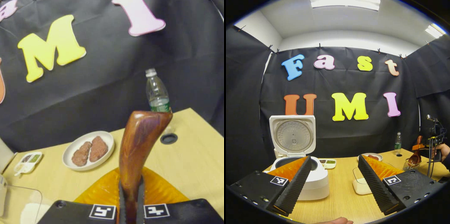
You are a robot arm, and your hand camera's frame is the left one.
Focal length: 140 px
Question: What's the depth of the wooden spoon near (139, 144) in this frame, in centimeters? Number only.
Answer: 8.3

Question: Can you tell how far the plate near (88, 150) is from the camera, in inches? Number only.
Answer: 18.5

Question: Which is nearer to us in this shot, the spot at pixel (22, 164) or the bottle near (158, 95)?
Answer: bottle near (158, 95)

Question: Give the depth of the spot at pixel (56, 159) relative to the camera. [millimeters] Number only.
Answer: 502

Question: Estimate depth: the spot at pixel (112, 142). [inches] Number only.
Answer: 17.8

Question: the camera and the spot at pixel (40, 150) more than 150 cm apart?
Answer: no

